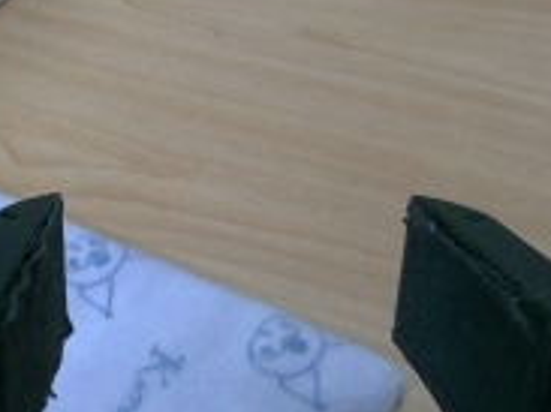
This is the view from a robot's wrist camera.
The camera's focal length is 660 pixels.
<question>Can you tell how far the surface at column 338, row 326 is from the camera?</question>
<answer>The depth is 18.6 cm.</answer>
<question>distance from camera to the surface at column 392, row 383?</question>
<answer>Somewhere near 14.9 cm.</answer>
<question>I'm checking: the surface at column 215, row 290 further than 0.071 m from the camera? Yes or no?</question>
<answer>yes</answer>
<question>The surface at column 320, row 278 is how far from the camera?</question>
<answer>Somewhere near 19.6 cm.</answer>
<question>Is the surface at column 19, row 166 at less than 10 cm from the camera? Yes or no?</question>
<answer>no</answer>
